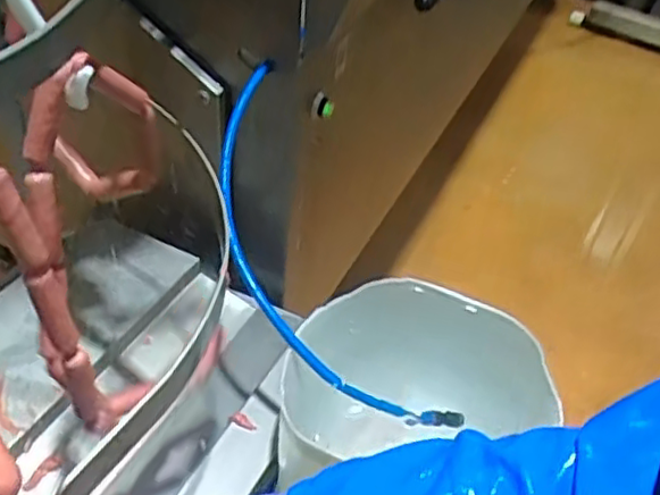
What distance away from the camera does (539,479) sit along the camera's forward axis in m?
0.38

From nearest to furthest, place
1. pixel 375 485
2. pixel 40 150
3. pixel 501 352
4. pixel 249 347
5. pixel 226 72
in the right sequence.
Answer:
pixel 375 485 → pixel 40 150 → pixel 501 352 → pixel 226 72 → pixel 249 347

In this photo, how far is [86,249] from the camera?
1.23 metres

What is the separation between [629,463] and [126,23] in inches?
32.47

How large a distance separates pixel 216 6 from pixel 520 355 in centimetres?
56.9

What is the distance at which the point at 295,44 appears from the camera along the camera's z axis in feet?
3.06

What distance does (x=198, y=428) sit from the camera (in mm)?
939

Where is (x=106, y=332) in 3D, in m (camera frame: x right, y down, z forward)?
(-0.306, 0.116, 1.028)

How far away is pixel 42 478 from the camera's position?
2.947ft

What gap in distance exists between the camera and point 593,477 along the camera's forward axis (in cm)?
36.4

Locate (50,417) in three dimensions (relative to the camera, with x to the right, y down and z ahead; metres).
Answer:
(-0.340, 0.207, 0.920)

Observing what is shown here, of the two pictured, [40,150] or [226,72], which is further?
[226,72]

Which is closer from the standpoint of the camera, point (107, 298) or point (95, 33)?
point (95, 33)

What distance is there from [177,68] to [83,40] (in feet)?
0.40

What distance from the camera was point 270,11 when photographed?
0.90 meters

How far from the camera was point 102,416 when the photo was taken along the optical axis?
27.81 inches

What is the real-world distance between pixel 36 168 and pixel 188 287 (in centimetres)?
48.6

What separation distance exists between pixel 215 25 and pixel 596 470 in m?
0.75

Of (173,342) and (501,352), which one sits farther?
(173,342)

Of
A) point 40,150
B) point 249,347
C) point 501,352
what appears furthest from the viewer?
point 249,347

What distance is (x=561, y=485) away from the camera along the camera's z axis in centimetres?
37.1

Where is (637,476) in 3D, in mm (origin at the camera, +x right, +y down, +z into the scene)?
(150, 112, 353)

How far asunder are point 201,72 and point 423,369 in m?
0.49
